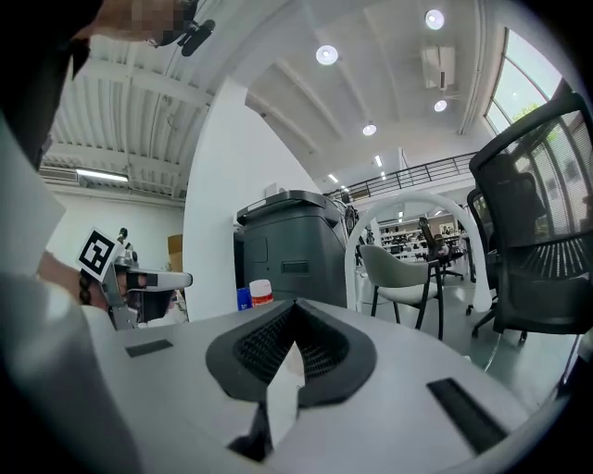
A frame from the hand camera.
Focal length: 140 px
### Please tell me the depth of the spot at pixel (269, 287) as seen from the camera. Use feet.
1.2 ft.

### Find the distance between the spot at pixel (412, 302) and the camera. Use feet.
2.0 ft.

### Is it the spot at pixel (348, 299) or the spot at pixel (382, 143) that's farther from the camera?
The spot at pixel (382, 143).

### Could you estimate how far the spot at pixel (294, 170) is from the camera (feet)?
9.0 ft.

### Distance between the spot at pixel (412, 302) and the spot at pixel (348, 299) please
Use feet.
2.4 ft.

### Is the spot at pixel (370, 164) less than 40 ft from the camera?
Yes.

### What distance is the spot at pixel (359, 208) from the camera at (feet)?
16.6 ft.

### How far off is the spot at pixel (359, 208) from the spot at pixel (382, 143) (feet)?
8.5 ft.

